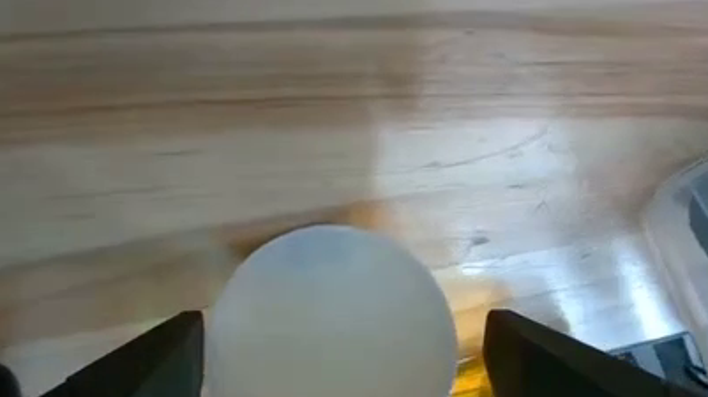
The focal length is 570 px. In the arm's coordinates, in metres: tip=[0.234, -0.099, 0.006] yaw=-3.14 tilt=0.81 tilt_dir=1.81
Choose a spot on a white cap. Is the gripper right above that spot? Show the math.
White cap: pixel (329, 348)
Where the gripper would land: (351, 330)
Gap right in the picture ≈ -0.006 m
Gap up in the picture ≈ 0.005 m (measured in the arm's xy plane; from this camera angle, the point appears below the landing spot)
Picture right, in the arm's axes = (cos(yaw), sin(yaw)) = (cos(-3.14), sin(-3.14)) = (-1.000, -0.002)
Picture up, in the arm's axes = (-sin(yaw), cos(yaw)) = (0.002, -1.000)
Move = gap right · picture right + gap up · picture up = -0.006 · (-1.000, -0.002) + 0.005 · (0.002, -1.000) = (0.006, -0.005) m
Goal = tip + move = (0.234, -0.099) + (0.006, -0.005) = (0.240, -0.104) m
Distance to move = √(0.006² + (-0.005)²) = 0.008 m
Lined up (within 0.02 m)? 0.008 < 0.02, so yes
